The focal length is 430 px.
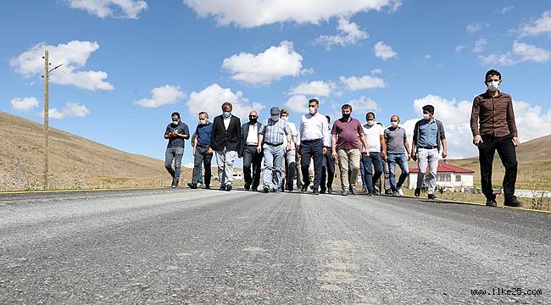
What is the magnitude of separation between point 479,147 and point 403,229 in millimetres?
4733

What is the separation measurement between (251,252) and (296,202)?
4.33 m

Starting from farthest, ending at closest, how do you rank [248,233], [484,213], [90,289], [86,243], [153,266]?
1. [484,213]
2. [248,233]
3. [86,243]
4. [153,266]
5. [90,289]

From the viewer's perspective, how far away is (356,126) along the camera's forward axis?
11320mm

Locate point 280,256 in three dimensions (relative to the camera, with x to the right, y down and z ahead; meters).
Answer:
(0.02, 0.56, 2.33)

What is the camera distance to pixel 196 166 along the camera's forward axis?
1293 centimetres

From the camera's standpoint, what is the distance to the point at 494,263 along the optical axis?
2330mm

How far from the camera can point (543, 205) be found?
8320mm

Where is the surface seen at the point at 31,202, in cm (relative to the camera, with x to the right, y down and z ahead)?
(-320, 65, 570)

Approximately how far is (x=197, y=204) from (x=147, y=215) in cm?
149

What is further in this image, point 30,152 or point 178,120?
point 30,152

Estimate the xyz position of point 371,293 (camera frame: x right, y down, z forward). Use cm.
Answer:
(37, 54, 166)

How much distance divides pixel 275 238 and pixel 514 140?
581cm

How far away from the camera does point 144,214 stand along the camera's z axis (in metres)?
4.39

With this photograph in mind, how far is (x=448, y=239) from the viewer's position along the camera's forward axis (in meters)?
3.13

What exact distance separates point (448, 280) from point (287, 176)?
455 inches

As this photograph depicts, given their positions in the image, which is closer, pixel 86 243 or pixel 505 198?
pixel 86 243

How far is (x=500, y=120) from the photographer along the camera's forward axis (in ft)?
23.8

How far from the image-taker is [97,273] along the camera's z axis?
1.88 metres

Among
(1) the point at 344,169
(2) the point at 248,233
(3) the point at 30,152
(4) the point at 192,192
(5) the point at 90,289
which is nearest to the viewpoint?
(5) the point at 90,289

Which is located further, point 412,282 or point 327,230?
point 327,230

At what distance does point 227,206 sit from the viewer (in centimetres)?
551

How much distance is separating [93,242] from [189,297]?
139cm
